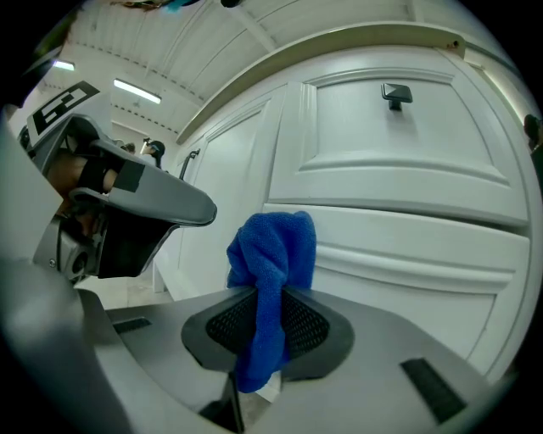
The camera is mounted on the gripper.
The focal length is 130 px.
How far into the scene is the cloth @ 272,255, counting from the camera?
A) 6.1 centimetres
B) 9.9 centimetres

B) 9.9 centimetres

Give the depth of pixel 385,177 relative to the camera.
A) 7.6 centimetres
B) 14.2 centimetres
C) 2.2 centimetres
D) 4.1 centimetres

A) 7.6 centimetres

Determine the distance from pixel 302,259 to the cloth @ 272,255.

2.6 centimetres

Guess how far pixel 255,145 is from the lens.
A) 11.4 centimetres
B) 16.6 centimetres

B) 16.6 centimetres

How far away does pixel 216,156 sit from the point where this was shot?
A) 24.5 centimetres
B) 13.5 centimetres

A) 24.5 centimetres

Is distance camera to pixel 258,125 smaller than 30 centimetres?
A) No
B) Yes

B) Yes

